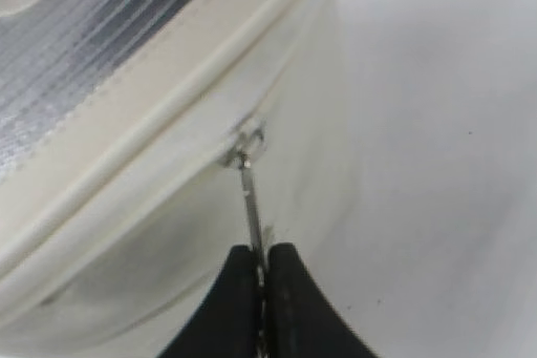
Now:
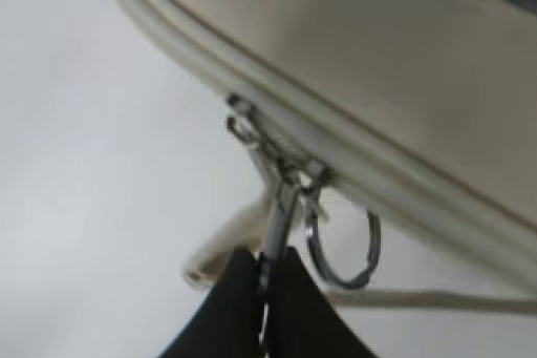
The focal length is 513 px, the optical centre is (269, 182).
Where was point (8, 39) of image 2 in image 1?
out of view
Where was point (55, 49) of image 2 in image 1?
out of view
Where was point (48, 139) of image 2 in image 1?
out of view
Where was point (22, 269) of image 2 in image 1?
out of view
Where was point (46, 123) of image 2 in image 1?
out of view
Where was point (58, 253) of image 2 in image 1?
out of view
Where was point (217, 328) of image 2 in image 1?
on the gripper
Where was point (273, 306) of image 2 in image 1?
on the gripper
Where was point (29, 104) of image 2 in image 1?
out of view
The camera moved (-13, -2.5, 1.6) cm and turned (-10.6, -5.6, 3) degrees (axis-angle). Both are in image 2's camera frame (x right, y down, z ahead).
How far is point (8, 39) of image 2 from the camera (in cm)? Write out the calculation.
In image 1: out of view, so can't triangulate
Depth ≈ 32.4 cm
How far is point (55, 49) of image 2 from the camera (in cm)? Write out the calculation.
In image 1: out of view, so can't triangulate
Depth ≈ 30.9 cm
